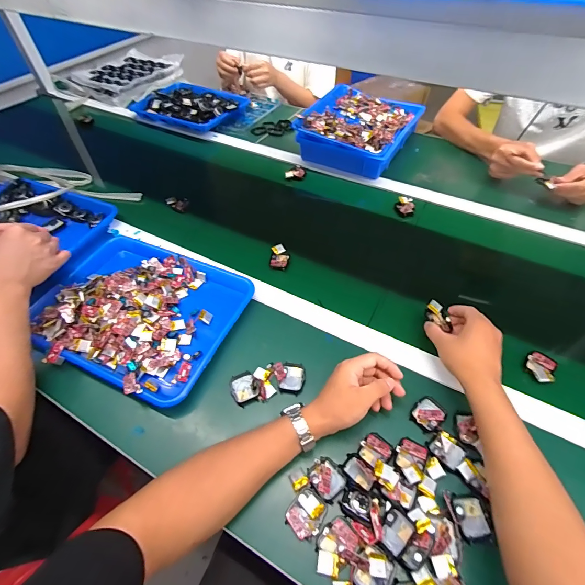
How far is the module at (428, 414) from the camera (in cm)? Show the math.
Opposite edges: (415, 403), (441, 426)
True span ≈ 4.8 cm
Span in the image = √((441 - 415)² + (426 - 403)²) = 35 px
Focal length ≈ 330 px
Distance from the camera = focal length × true span / span in the image = 330 × 4.8 / 35 = 45.3 cm
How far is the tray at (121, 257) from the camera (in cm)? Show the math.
Opposite edges: (43, 295), (202, 373)
True span ≈ 30.7 cm
Span in the image = √((202 - 43)² + (373 - 295)²) = 177 px
Distance from the camera = focal length × true span / span in the image = 330 × 30.7 / 177 = 57.2 cm
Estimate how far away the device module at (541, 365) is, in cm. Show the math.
Opposite edges: (524, 366), (557, 366)
True span ≈ 5.0 cm
Span in the image = 557 - 524 = 33 px
Distance from the camera = focal length × true span / span in the image = 330 × 5.0 / 33 = 50.0 cm
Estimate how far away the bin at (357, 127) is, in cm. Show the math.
Opposite edges: (298, 115), (404, 144)
True span ≈ 29.6 cm
Span in the image = √((404 - 298)² + (144 - 115)²) = 110 px
Distance from the camera = focal length × true span / span in the image = 330 × 29.6 / 110 = 88.8 cm
